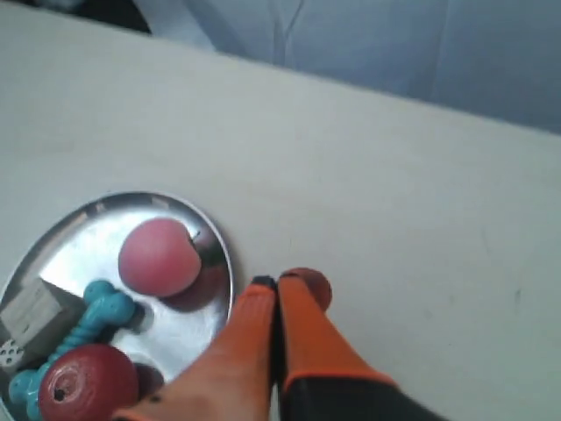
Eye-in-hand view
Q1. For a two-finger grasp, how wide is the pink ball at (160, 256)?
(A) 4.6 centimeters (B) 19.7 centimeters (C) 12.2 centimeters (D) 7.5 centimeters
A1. (D) 7.5 centimeters

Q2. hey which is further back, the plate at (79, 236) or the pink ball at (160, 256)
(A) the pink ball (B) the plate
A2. (B) the plate

